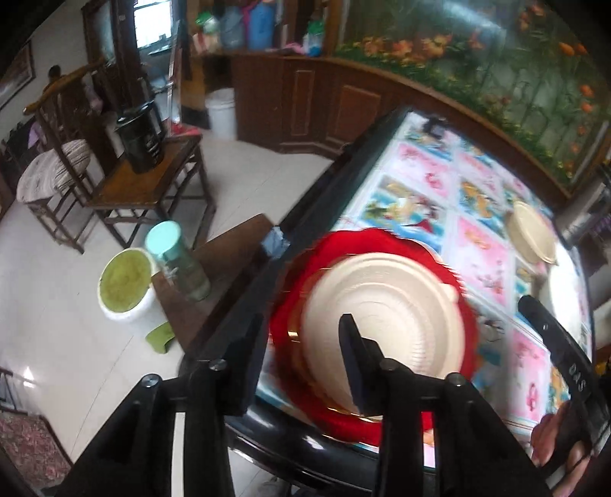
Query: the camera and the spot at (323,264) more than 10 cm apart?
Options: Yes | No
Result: Yes
